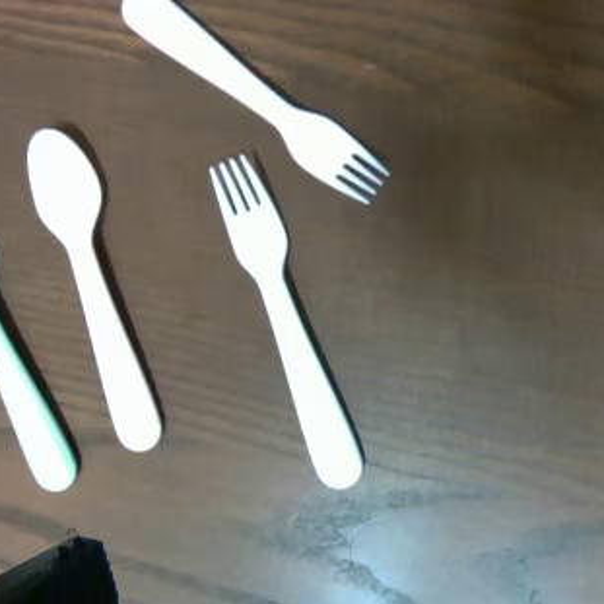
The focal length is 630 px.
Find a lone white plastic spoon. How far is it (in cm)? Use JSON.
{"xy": [92, 292], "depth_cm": 31.0}
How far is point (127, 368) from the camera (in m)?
0.308
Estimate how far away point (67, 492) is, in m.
0.314
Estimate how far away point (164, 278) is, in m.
0.309
